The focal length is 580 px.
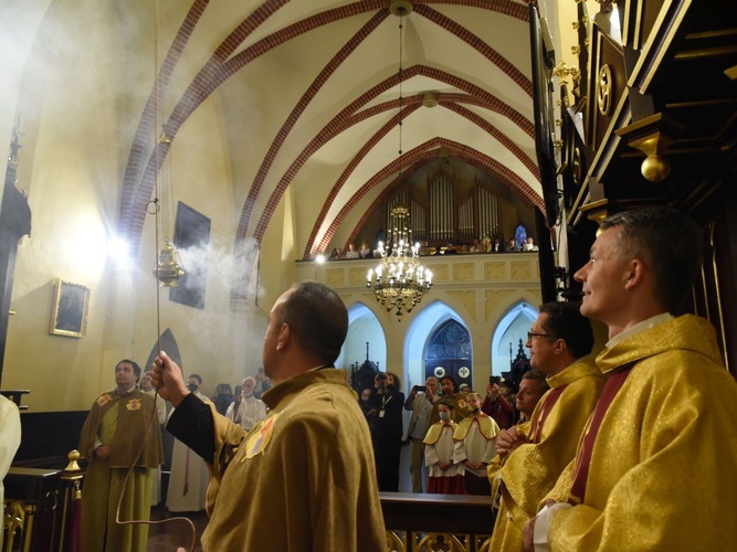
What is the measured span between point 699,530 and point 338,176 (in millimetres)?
14252

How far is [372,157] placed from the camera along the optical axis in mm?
15343

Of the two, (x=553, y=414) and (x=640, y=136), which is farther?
(x=553, y=414)

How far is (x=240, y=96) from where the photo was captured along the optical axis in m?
11.3

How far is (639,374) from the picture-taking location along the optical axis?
3.91 ft

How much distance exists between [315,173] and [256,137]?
3.18 meters

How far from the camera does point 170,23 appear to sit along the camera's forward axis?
8.35 meters

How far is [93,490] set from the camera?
4648 millimetres

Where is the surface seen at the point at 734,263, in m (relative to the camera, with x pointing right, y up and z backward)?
(1.16, 0.04, -1.82)

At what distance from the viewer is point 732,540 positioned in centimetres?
94

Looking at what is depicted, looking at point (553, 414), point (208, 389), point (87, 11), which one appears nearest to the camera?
point (553, 414)

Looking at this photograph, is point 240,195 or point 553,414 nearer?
point 553,414

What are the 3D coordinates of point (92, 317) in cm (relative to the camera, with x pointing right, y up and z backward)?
(-397, -60, -839)

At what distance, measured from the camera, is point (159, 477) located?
7763 mm

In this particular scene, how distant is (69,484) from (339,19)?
8.72 meters

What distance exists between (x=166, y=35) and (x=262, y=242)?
227 inches

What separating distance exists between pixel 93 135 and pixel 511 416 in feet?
23.1

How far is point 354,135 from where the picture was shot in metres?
14.2

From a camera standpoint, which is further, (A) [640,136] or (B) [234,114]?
(B) [234,114]

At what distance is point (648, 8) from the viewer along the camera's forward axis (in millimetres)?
1499

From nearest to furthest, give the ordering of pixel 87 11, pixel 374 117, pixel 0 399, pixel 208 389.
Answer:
pixel 0 399, pixel 87 11, pixel 208 389, pixel 374 117

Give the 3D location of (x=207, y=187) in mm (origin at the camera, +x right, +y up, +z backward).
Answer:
(-3133, 1729, -11309)

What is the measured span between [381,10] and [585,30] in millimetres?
8694
